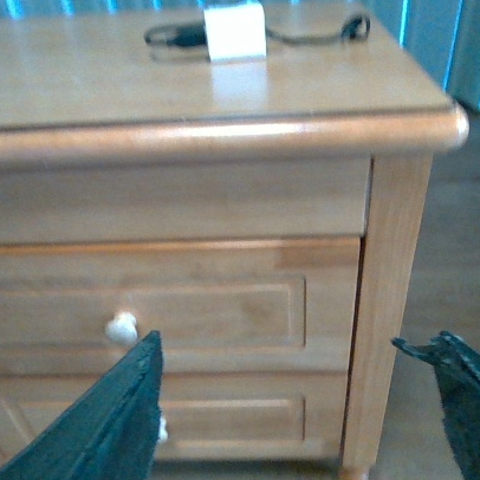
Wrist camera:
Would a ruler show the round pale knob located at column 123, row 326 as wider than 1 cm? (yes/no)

Yes.

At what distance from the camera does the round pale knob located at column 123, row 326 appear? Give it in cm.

About 37.0 cm.

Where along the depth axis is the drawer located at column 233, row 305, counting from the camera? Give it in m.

About 0.370 m.

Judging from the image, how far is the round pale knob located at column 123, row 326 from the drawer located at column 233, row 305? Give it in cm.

About 8.8 cm.

